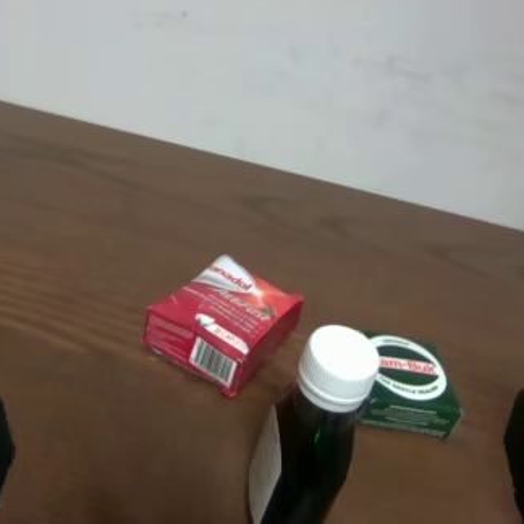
Moving straight at a fixed speed, which of the green packet at (413,387) or the white-capped dark bottle at (311,437) would take the camera more seconds to touch? Return JSON.
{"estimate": "the green packet"}
Excluding the object nearer the left edge of the view, which one remains, the white-capped dark bottle at (311,437) or the green packet at (413,387)? Return JSON.
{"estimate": "the green packet"}
To bring the green packet at (413,387) within the gripper's grasp, should the gripper travel toward the camera image's right side? Return JSON.
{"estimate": "yes"}
Does the green packet at (413,387) fail to be nearer the camera than the white-capped dark bottle at (311,437)? Return JSON.
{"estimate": "yes"}
